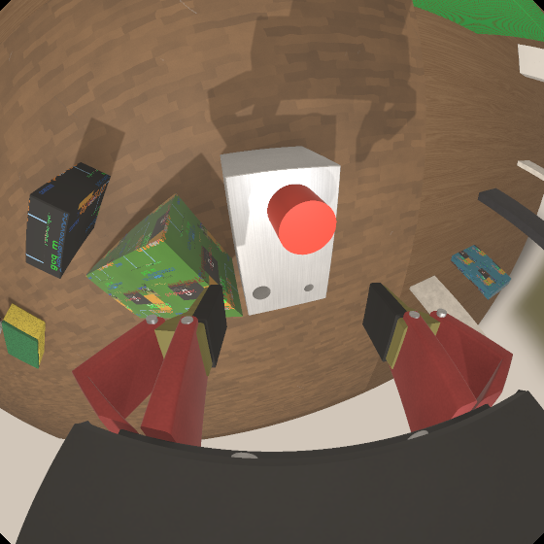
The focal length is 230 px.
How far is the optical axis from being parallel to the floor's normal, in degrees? 42
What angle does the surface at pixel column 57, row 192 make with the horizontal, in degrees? 90
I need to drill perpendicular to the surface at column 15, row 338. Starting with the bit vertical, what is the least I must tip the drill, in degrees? 0
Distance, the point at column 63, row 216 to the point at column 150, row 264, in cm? 6.9
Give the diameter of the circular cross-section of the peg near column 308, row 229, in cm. 3.3
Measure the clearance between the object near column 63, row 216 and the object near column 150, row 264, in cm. 2.8
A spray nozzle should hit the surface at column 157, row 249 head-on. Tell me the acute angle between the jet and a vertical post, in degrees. 28
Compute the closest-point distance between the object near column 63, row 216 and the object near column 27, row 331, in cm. 18.9
